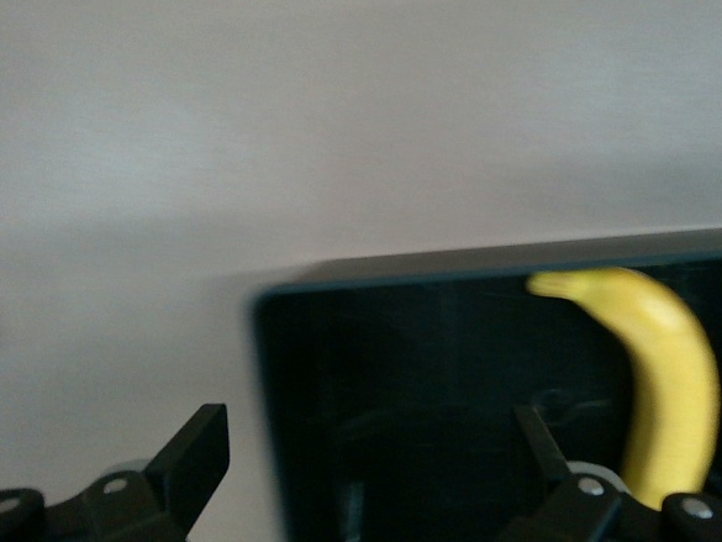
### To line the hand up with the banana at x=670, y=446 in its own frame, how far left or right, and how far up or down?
16.9 centimeters to the right, then 6.2 centimeters down.

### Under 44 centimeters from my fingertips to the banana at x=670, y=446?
Yes.

